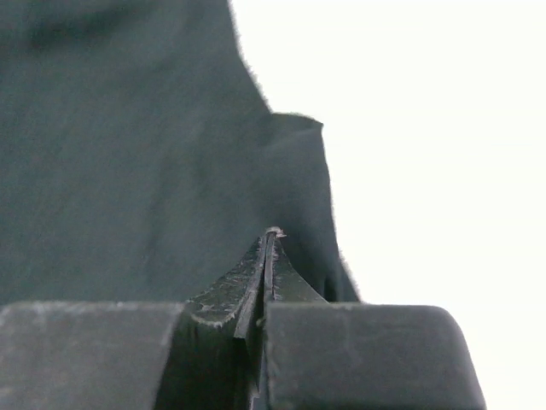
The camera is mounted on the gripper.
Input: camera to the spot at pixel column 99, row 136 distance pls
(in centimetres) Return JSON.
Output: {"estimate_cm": 17.5}
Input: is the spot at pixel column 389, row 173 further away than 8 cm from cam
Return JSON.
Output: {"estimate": true}
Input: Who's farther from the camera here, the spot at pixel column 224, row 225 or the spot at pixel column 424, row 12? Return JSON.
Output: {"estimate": "spot at pixel column 224, row 225"}
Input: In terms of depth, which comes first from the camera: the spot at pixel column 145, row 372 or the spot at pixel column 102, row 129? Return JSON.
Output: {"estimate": "spot at pixel column 145, row 372"}
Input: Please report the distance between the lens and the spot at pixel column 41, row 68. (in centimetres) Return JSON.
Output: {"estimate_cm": 17.3}
